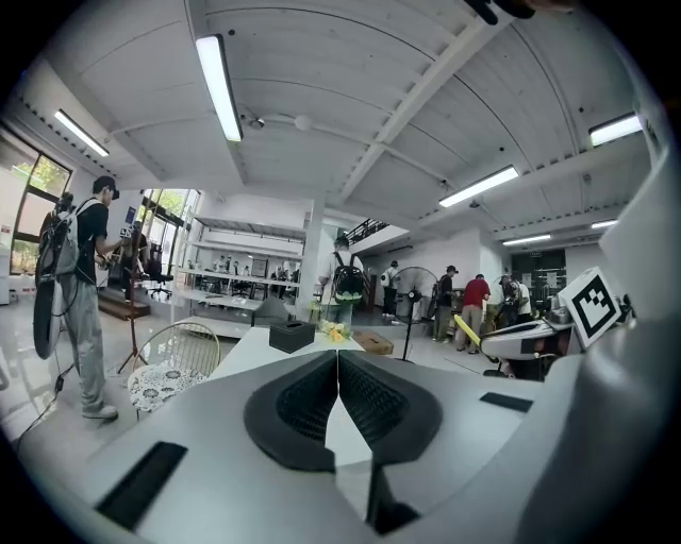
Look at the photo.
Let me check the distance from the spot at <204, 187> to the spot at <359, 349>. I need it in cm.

approximately 382 cm

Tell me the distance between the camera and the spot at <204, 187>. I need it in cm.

approximately 239 cm

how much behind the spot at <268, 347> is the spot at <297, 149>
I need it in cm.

approximately 130 cm

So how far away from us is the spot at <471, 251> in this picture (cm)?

approximately 336 cm

